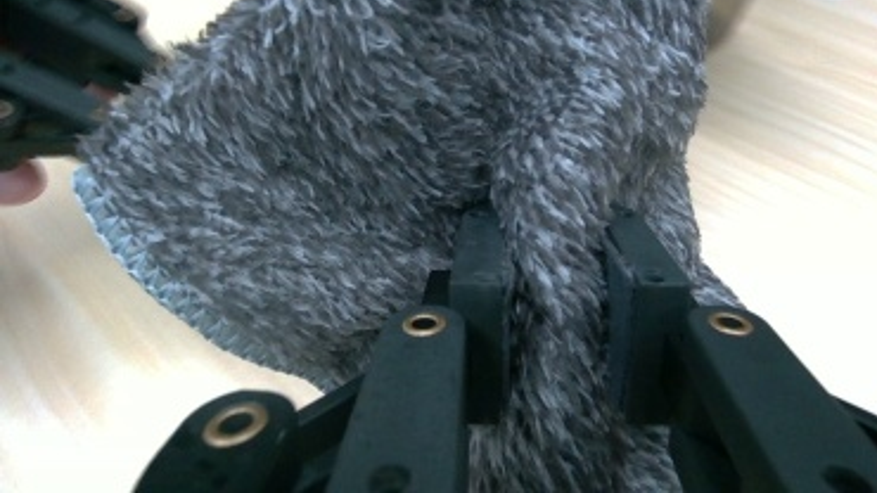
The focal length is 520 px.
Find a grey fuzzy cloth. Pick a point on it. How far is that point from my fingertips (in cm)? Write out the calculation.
Where the fingertips would meet: at (542, 238), depth ~ 11.2 cm
Grey fuzzy cloth: at (392, 103), depth ~ 9.3 cm
Ahead = object depth - fingertip depth = 9.3 - 11.2 = -1.9 cm
Right of the fingertips ~ -2.8 cm
Down from the fingertips ~ -2.5 cm
Straight-line distance = sqrt(ahead**2 + right**2 + down**2) = sqrt((-1.9)**2 + (-2.8)**2 + (-2.5)**2) = 4.2 cm
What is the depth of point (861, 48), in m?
0.31
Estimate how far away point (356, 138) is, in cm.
9.4
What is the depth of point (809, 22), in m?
0.32
